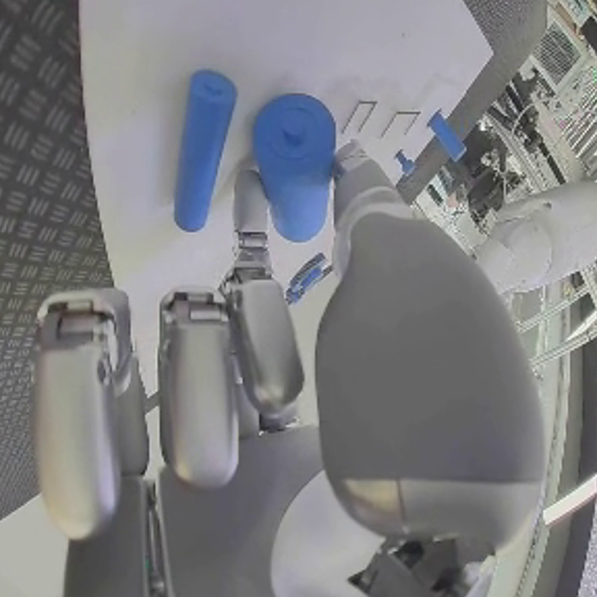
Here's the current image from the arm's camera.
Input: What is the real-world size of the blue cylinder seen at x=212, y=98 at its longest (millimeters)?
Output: 49
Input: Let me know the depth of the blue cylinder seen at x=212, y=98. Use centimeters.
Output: 7.1
